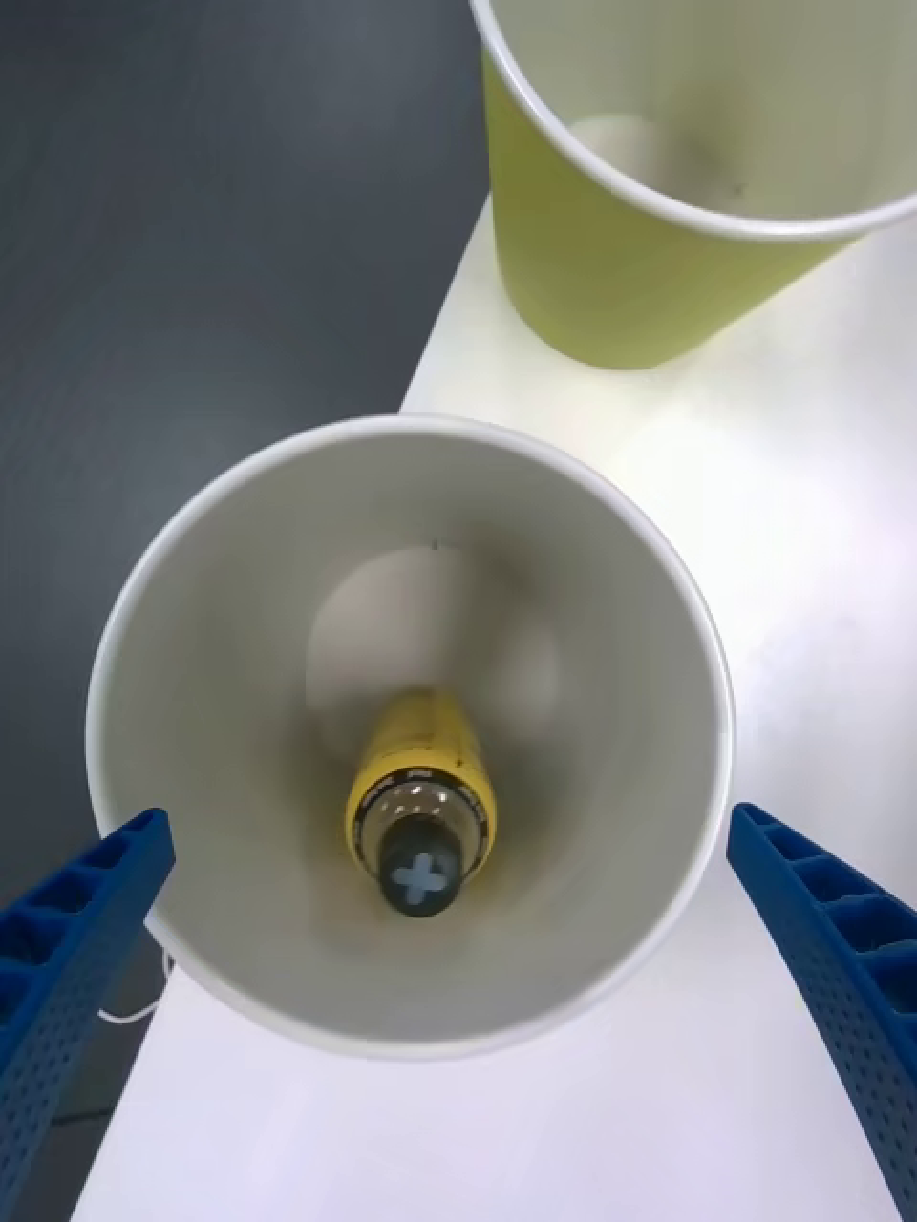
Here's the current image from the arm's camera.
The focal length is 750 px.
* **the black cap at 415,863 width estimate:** 2.8 cm.
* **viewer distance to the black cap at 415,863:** 24.8 cm.
